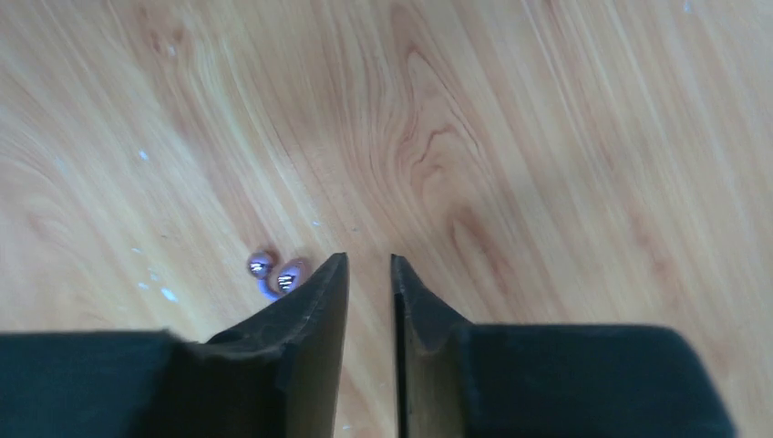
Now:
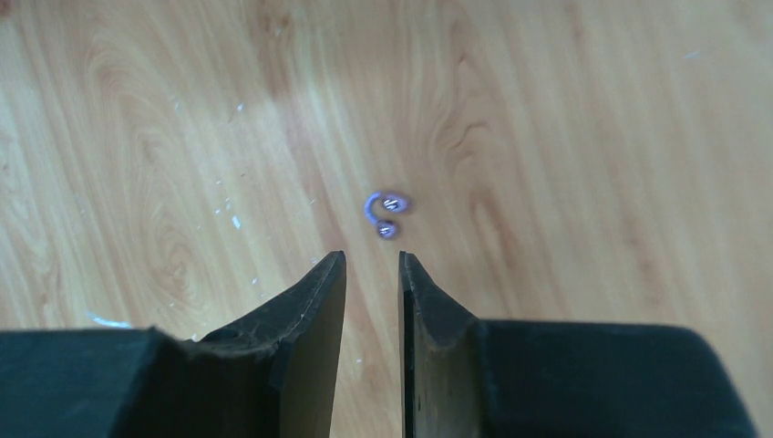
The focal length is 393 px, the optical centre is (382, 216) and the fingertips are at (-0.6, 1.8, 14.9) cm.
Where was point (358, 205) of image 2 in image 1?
[314, 252]
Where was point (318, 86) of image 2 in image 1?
[236, 111]
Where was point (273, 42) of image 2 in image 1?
[168, 64]
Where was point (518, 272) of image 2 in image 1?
[514, 298]
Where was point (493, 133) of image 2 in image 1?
[462, 138]
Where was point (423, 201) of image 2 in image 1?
[392, 233]
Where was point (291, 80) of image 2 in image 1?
[201, 110]
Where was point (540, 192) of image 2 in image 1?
[527, 200]
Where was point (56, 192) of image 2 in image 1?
out of view
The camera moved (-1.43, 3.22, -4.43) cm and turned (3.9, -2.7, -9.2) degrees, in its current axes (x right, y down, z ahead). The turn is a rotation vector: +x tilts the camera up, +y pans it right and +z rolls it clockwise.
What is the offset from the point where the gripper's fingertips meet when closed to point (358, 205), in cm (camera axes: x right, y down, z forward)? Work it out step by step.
Same point in image 1: (314, 252)
Lens distortion: small
With the camera's turn undone = (314, 252) rotated by (-3.9, 2.7, 9.2) degrees = (325, 269)
Shift in y = 269 - 205 = 64 px
Pixels from centre = 269 - 216 = 53 px
Depth = (focal length * move down - pixels from centre * move ahead) / shift = (393 * 3.22 - 53 * (-4.43)) / 64 = (1265.46 - (-234.79)) / 64 = 1500.25 / 64 = 23.4 cm
Right of the camera = (x - centre x) * depth / focal length = (358 - 382) * 23.4 / 393 = -1.4 cm
Down from the camera = (y - centre y) * depth / focal length = (205 - 216) * 23.4 / 393 = -0.7 cm
From the fingertips = (right, down, depth) - fingertips = (-1.4, -0.7, 23.4) - (-0.6, 1.8, 14.9) = (-0.8, -2.5, 8.5) cm
Is that point where the fingertips would close? no
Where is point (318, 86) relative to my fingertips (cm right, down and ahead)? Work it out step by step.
Same point in image 1: (236, 111)
Lens distortion: small
With the camera's turn undone = (236, 111) rotated by (-3.9, 2.7, 9.2) degrees = (275, 121)
Shift in x = 275 - 318 = -43 px
Pixels from centre = 275 - 382 = -107 px
Depth = (focal length * move right - pixels from centre * move ahead) / shift = (393 * (-1.43) - (-107) * (-4.43)) / (-43) = (-561.99 - 474.01) / (-43) = -1036 / (-43) = 24.1 cm
Right of the camera = (x - centre x) * depth / focal length = (318 - 382) * 24.1 / 393 = -3.9 cm
Down from the camera = (y - centre y) * depth / focal length = (86 - 216) * 24.1 / 393 = -8.0 cm
From the fingertips = (right, down, depth) - fingertips = (-3.9, -8.0, 24.1) - (-0.6, 1.8, 14.9) = (-3.3, -9.8, 9.2) cm
Is that point where the fingertips would close? no
